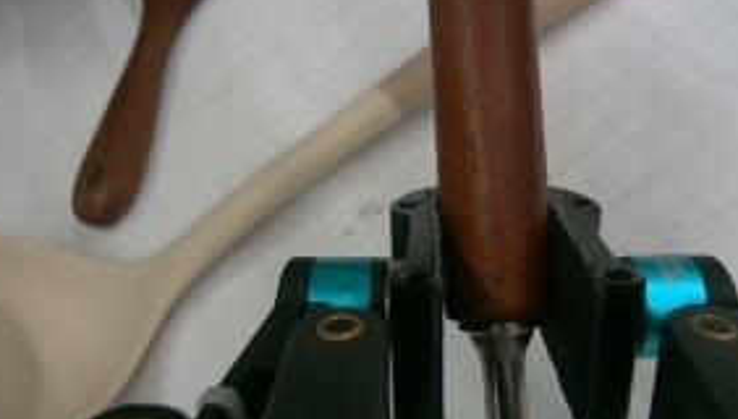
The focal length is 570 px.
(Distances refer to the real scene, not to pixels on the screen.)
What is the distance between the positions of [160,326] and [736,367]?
178mm

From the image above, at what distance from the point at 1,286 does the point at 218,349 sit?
0.254ft

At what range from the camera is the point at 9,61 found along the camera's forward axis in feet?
1.012

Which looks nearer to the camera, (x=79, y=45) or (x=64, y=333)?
(x=64, y=333)

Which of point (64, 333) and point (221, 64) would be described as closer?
point (64, 333)

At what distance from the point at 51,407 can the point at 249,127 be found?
114mm

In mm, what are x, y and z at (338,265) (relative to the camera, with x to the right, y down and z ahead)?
(-4, 8, 83)

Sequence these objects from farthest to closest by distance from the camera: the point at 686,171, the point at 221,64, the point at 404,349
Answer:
the point at 221,64
the point at 686,171
the point at 404,349

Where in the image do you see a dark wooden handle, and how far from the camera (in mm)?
(480, 98), 92 mm

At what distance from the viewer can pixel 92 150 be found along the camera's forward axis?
0.755 feet

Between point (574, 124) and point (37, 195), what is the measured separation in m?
0.216

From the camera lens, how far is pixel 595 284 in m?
0.070

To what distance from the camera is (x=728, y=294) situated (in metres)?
0.071

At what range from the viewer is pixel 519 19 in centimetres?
9.4

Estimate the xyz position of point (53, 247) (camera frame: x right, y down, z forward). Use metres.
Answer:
(-0.105, 0.013, 0.204)

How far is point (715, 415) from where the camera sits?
52mm

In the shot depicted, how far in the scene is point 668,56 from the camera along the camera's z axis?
0.580 ft

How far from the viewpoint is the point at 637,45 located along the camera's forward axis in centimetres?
18.3
